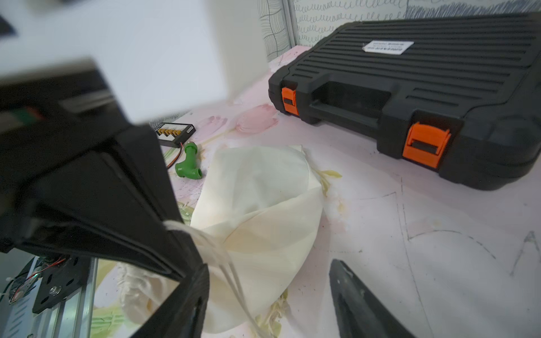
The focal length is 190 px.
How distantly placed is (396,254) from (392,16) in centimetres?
49.6

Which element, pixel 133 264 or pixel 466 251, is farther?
pixel 466 251

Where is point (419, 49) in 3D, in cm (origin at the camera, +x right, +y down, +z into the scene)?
(23.4, -16.5, 29.1)

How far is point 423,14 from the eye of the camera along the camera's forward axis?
0.39 meters

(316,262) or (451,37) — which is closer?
(316,262)

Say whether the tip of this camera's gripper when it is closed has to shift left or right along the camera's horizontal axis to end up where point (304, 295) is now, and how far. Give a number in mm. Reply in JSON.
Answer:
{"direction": "right", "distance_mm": 37}

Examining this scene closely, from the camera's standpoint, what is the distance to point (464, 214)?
20.1 centimetres

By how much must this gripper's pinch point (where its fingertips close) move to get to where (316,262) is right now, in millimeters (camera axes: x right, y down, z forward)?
(54, 52, 118)

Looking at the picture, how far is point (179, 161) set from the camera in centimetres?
42.4

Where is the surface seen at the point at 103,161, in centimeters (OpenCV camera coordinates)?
(-6.4, -0.1, 7.4)

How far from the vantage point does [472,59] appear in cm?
23.8

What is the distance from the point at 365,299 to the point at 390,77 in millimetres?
287

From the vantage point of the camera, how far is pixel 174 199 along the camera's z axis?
100mm

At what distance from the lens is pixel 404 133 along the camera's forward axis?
0.22 m

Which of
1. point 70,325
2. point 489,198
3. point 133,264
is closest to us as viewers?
point 133,264

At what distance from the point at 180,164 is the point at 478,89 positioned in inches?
17.45

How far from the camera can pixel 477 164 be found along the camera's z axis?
185 millimetres

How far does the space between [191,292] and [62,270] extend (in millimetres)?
391

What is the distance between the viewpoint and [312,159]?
1.030 feet

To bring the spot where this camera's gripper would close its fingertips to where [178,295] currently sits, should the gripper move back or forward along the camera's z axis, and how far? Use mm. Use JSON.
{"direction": "back", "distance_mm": 25}

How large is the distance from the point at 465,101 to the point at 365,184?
0.13 meters

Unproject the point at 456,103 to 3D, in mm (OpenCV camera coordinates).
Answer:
(198, -60, 198)

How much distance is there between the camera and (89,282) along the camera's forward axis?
0.939 ft

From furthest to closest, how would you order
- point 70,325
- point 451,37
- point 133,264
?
1. point 451,37
2. point 70,325
3. point 133,264

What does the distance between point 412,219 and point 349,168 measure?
96mm

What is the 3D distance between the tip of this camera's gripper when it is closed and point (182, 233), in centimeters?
5.0

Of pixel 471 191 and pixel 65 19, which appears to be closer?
pixel 65 19
